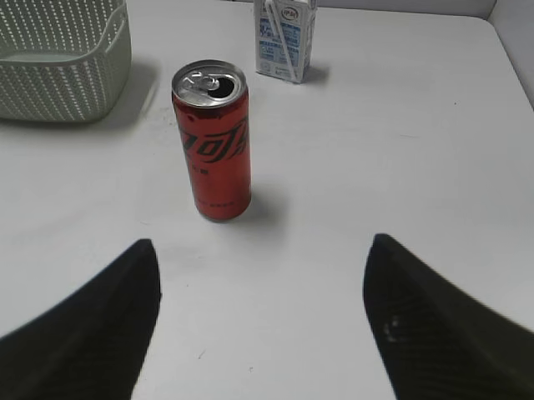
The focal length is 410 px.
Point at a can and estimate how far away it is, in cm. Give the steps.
Location: (210, 89)
Edge pixels: (182, 141), (248, 139)
Size in pixels = sqrt((248 - 182)^2 + (141 - 139)^2) = 66 px
Physical size: about 4.9 cm
Depth = focal length * physical size / size in pixels = 410 * 4.9 / 66 = 30.4 cm
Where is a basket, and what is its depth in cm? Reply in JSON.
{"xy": [65, 49], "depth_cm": 54.0}
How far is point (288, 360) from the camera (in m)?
0.294
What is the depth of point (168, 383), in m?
0.284
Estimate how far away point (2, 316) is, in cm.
31.5
